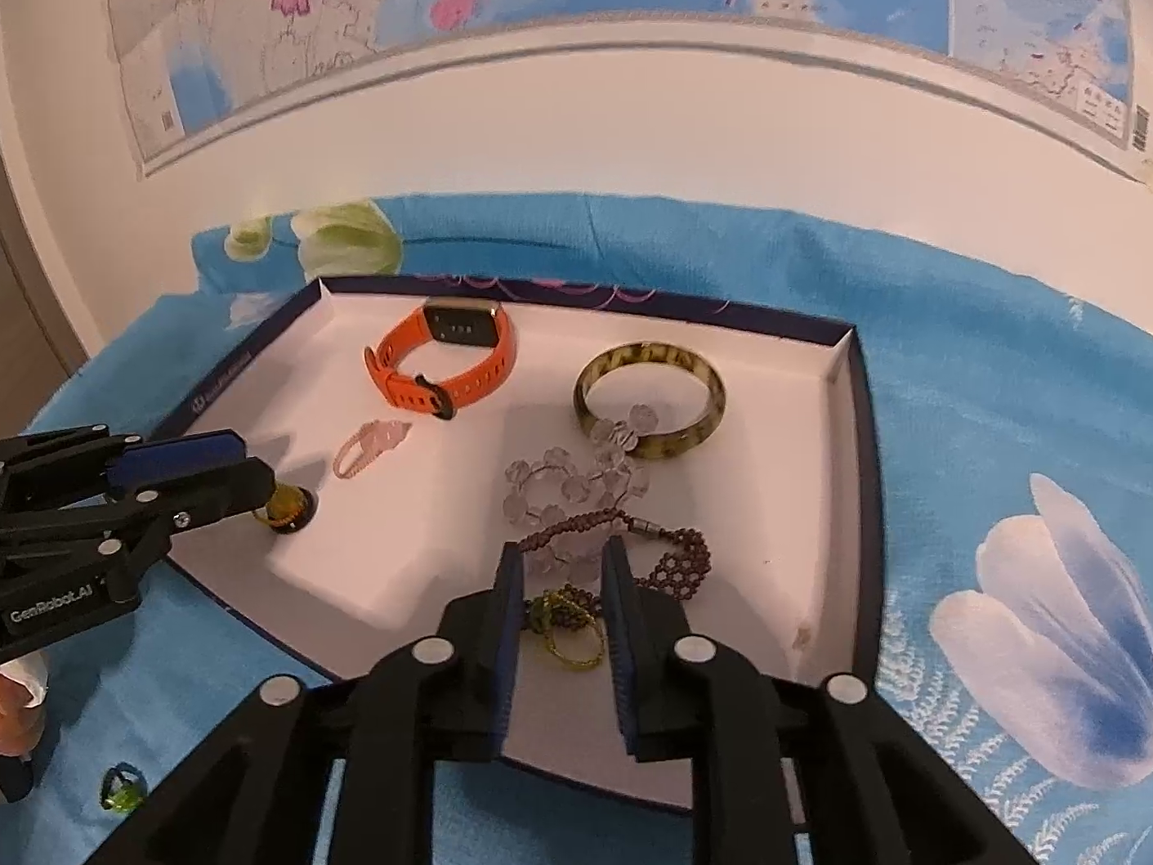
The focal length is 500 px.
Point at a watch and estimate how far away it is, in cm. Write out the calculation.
Pixel: (467, 323)
Endpoints: (386, 399), (505, 313)
Size in the image = √((505 - 386)² + (399 - 313)²) = 147 px
Real size ≈ 6.6 cm
Depth = focal length · real size / size in the image = 500 · 6.6 / 147 = 22.4 cm
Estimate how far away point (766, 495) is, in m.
0.167
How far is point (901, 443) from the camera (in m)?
0.173
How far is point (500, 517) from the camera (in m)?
0.174
